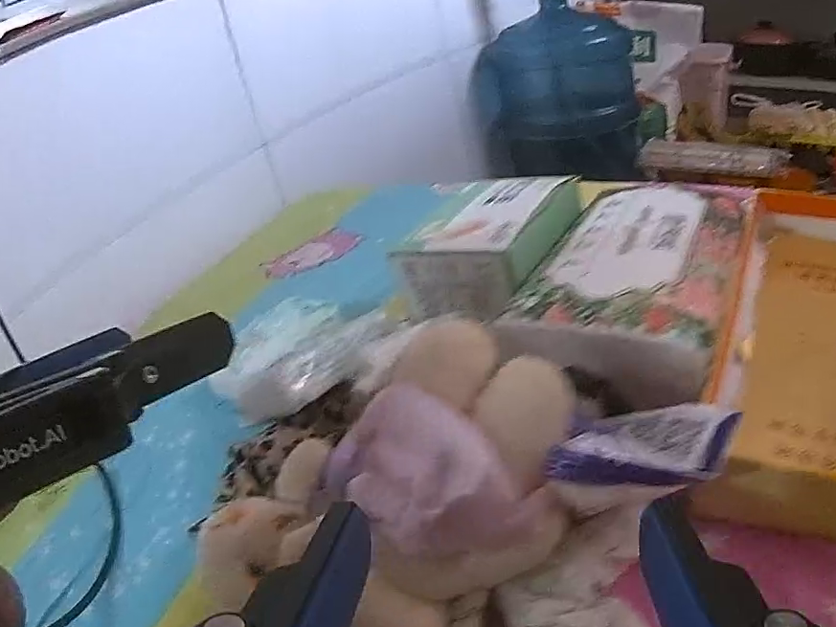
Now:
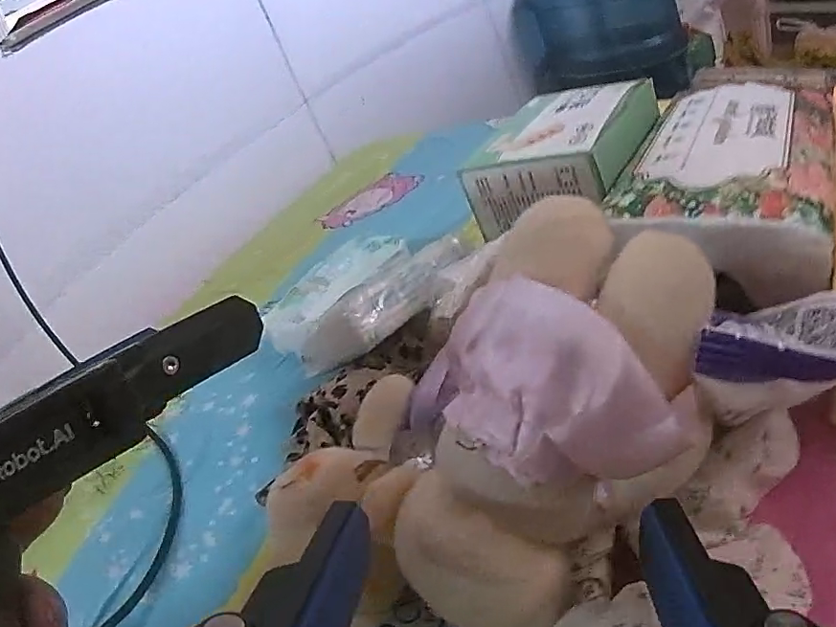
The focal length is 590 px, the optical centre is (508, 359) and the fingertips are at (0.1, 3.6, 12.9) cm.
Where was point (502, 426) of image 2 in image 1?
[391, 505]
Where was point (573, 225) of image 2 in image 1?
[459, 349]
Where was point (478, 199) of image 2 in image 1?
[404, 280]
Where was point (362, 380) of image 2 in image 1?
[288, 437]
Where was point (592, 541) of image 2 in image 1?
[467, 599]
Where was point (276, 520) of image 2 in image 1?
[205, 555]
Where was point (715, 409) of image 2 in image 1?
[567, 505]
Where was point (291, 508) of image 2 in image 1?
[219, 548]
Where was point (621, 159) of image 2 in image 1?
[535, 258]
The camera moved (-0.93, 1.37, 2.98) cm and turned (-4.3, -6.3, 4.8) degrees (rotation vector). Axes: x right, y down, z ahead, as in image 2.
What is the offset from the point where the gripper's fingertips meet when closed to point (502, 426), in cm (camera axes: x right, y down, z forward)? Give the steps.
Match in image 1: (391, 505)
Lens distortion: too large to triangulate
Estimated depth: about 11.7 cm
Right of the camera = (x - centre x) * depth / focal length = (502 - 508) * 11.7 / 590 = -0.1 cm
Down from the camera = (y - centre y) * depth / focal length = (426 - 359) * 11.7 / 590 = 1.3 cm
From the fingertips = (right, down, depth) - fingertips = (-0.1, 1.3, 11.7) - (0.1, 3.6, 12.9) = (-0.2, -2.3, -1.2) cm
Between the fingers? no
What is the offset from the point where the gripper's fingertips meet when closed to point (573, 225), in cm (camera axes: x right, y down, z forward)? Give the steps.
Match in image 1: (459, 349)
Lens distortion: small
Without the rotation = (459, 349) rotated by (4.3, 6.3, -4.8) degrees = (521, 306)
Shift in y = 306 - 225 = 81 px
Pixels from centre = 306 - 359 = -53 px
Depth = (focal length * move down - pixels from centre * move ahead) / shift = (590 * 1.37 - (-53) * 2.98) / 81 = (808.3 - (-157.94)) / 81 = 966.24 / 81 = 11.9 cm
Right of the camera = (x - centre x) * depth / focal length = (573 - 508) * 11.9 / 590 = 1.3 cm
Down from the camera = (y - centre y) * depth / focal length = (225 - 359) * 11.9 / 590 = -2.7 cm
From the fingertips = (right, down, depth) - fingertips = (1.3, -2.7, 11.9) - (0.1, 3.6, 12.9) = (1.2, -6.3, -1.0) cm
Between the fingers? no
